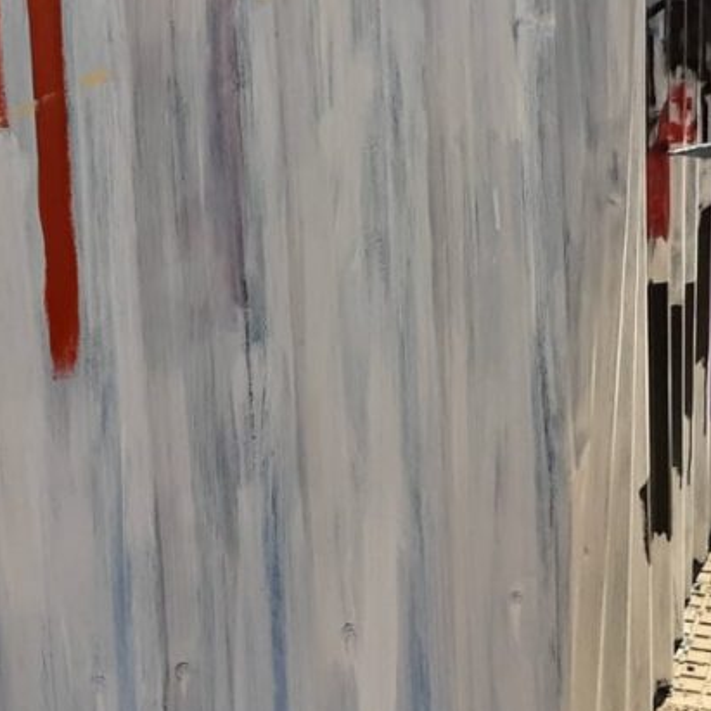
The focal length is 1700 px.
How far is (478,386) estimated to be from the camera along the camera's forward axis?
240 centimetres

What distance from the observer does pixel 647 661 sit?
3203 mm

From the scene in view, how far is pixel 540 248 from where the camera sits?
7.95 feet

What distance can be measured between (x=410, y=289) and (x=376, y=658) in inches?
20.4

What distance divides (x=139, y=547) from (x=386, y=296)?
0.45 metres

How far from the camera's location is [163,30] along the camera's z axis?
2058mm

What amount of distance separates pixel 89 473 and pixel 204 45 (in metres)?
0.55

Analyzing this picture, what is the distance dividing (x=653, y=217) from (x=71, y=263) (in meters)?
1.40

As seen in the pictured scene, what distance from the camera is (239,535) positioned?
7.47 ft

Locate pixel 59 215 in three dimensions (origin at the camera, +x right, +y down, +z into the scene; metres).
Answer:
(-0.35, -0.17, 2.06)

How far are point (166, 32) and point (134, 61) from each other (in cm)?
6

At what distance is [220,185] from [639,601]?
138cm

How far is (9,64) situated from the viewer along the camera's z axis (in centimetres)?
199

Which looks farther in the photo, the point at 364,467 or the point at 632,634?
the point at 632,634

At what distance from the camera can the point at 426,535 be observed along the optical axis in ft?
7.87

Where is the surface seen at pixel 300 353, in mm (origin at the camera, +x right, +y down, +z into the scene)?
(-72, -4, 2246)

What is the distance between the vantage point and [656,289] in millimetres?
3199

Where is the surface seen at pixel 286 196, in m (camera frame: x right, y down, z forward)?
(-0.09, -0.20, 2.18)

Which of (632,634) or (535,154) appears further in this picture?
(632,634)

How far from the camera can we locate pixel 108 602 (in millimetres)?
2225
